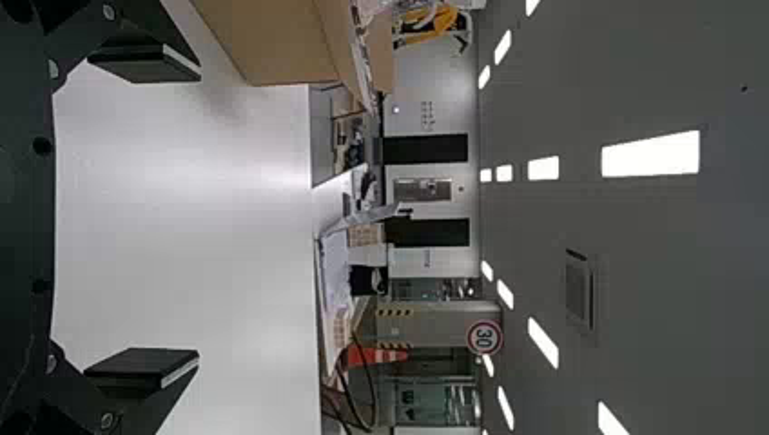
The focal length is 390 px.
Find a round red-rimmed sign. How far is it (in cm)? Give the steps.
Position in the image: (485, 336)
Endpoints: (467, 338), (501, 338)
Apparent size = 501 - 467 = 34 px
Actual size ≈ 45.5 cm
Depth = focal length · actual size / apparent size = 390 · 45.5 / 34 = 521.9 cm
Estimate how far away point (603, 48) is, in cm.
343.0
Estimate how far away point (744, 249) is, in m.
2.010
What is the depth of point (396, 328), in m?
8.167
